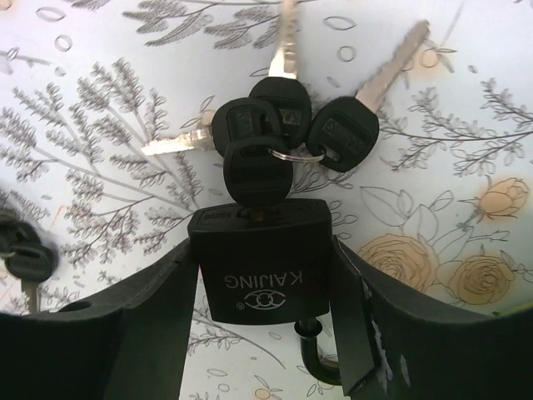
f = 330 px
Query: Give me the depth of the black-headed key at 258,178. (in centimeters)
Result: around 12.4 centimeters
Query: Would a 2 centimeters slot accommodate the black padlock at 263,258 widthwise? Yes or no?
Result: no
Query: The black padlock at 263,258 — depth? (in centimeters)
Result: around 12.6 centimeters
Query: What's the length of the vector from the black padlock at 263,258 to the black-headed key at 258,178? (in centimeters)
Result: around 3.1 centimeters
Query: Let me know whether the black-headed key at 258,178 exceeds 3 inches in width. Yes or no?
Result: no
